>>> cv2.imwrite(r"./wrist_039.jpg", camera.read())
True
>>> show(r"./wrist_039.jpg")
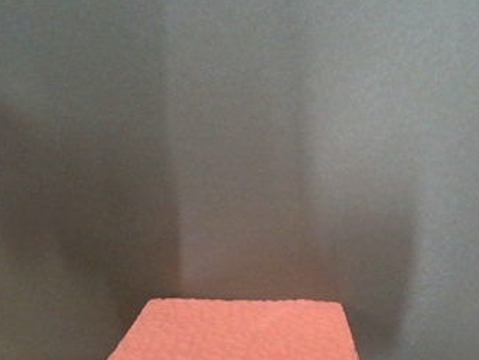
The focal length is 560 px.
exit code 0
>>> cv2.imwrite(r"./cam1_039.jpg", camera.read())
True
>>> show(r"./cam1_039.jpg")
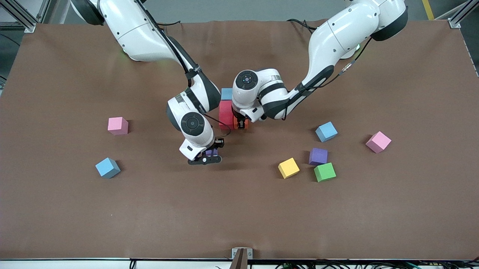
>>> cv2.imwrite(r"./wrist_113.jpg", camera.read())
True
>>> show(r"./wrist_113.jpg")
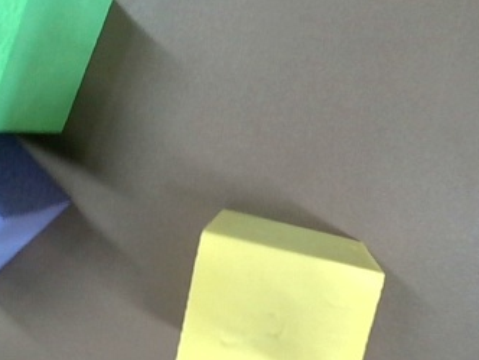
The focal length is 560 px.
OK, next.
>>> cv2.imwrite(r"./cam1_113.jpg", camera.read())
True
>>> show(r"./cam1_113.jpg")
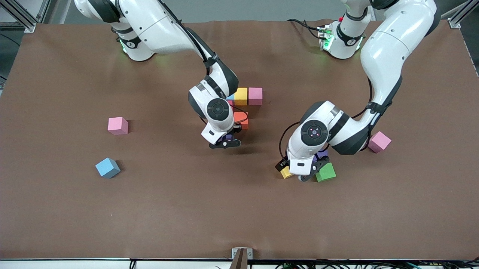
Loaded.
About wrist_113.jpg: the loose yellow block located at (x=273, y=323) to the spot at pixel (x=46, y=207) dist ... 10.3 cm
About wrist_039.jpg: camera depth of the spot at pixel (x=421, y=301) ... 16.7 cm
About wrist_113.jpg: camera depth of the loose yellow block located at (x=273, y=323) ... 18.3 cm
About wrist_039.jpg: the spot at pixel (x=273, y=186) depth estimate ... 16.8 cm
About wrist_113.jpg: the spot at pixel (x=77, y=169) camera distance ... 24.8 cm
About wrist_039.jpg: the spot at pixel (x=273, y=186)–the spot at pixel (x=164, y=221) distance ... 3.5 cm
